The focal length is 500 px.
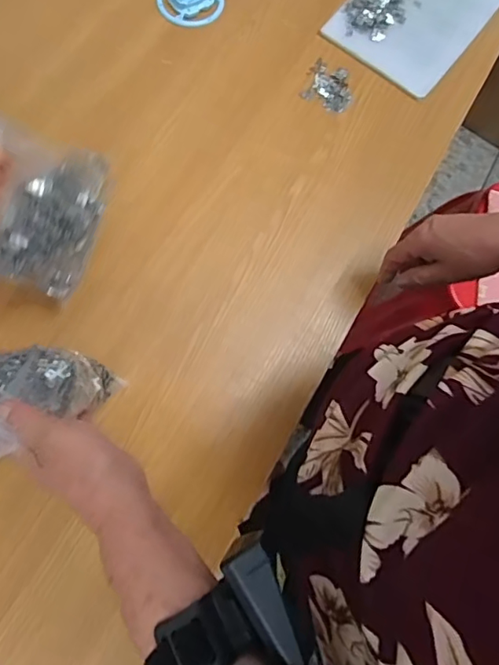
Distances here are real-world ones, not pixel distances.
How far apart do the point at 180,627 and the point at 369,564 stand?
0.117m

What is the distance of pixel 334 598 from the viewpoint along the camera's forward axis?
1.312 feet

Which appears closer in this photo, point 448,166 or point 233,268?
point 233,268

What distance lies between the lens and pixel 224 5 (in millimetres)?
718

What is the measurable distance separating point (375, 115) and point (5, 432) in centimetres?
65.4

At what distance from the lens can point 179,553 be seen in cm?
36.3

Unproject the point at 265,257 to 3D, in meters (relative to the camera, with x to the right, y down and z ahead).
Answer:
(0.017, -0.104, 0.661)

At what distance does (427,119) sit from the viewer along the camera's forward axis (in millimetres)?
745

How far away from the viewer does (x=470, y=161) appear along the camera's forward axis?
166.5cm

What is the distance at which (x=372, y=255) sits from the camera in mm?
685

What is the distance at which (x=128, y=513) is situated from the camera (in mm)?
357

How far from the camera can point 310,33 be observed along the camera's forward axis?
0.739 metres

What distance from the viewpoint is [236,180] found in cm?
67.5

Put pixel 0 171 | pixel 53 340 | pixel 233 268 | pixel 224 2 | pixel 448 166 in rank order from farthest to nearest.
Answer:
pixel 448 166
pixel 224 2
pixel 233 268
pixel 53 340
pixel 0 171

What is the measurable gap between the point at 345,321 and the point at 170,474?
275 millimetres

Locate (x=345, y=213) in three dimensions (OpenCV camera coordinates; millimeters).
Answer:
(128, -169, 699)

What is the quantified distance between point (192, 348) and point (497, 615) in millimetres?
418

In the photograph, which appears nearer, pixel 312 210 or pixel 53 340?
pixel 53 340

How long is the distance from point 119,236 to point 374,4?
0.560m

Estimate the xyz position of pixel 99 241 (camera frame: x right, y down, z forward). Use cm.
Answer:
(-19.1, -11.7, 60.4)

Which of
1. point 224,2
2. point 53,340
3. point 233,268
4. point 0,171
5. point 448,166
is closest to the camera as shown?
point 0,171

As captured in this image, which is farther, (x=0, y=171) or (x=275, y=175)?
(x=275, y=175)

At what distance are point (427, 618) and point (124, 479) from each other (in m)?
0.194
